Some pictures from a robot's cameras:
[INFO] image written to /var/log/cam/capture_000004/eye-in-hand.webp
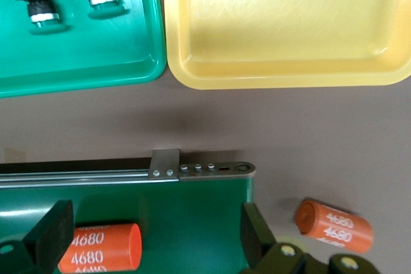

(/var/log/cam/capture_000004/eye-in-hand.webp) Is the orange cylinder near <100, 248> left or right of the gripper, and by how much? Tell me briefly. Roughly 0.073 m to the left.
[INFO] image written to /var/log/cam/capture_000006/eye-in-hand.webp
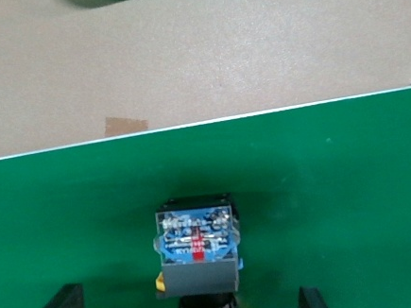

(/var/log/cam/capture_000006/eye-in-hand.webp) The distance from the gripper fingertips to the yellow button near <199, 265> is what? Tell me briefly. Roughly 0.024 m.
